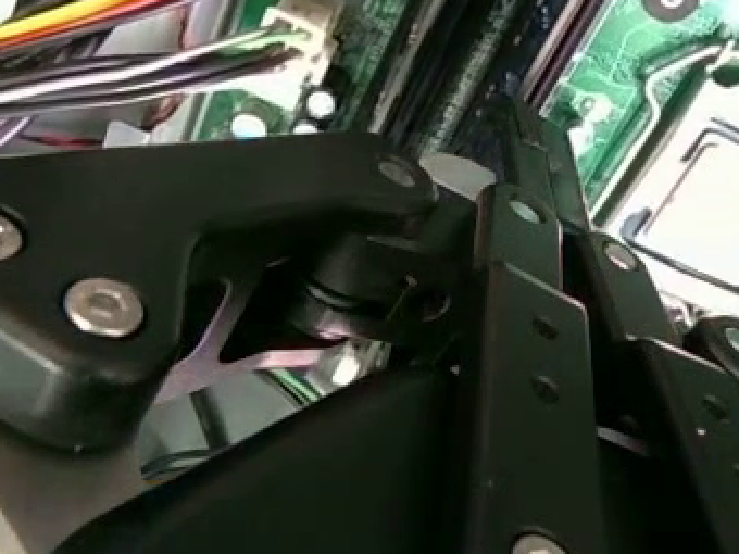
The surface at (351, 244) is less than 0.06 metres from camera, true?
no
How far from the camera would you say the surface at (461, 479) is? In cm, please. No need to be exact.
Relative to the camera, the surface at (461, 479) sits at a depth of 7 centimetres.
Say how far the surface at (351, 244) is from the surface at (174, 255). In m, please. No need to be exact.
distance from the surface at (351, 244) to the surface at (174, 255) is roughly 0.03 metres
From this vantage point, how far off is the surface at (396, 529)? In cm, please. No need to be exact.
Relative to the camera, the surface at (396, 529) sits at a depth of 7 centimetres.
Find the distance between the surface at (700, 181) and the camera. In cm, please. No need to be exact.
Looking through the camera, the surface at (700, 181) is about 19 centimetres away.
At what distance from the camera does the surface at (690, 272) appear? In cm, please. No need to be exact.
The surface at (690, 272) has a depth from the camera of 20 centimetres.
